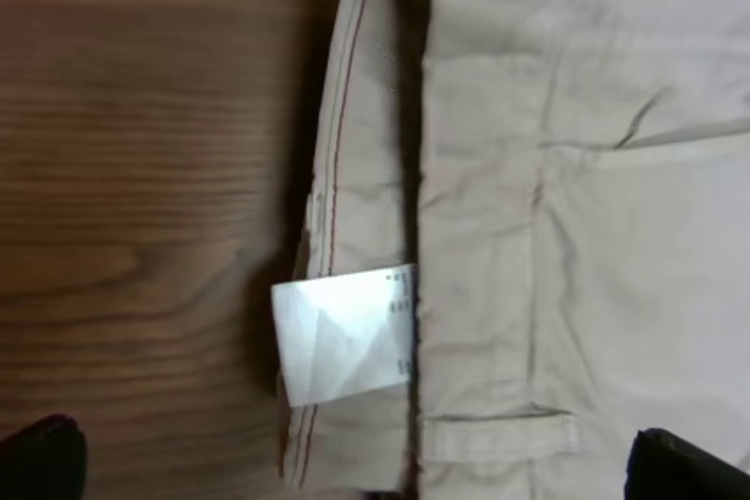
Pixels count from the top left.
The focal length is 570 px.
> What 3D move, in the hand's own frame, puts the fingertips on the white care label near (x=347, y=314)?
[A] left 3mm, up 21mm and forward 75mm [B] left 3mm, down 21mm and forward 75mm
[B] left 3mm, down 21mm and forward 75mm
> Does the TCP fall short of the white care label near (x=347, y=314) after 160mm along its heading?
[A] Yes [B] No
[B] No
